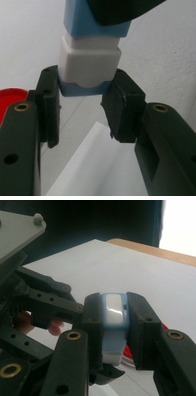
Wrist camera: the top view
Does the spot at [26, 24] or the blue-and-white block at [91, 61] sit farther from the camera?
spot at [26, 24]

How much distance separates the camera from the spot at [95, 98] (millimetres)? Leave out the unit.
186

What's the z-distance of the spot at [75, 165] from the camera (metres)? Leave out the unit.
0.147

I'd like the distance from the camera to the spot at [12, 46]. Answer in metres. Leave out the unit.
0.241

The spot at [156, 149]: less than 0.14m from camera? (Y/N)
Y

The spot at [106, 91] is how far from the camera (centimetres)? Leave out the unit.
10.1

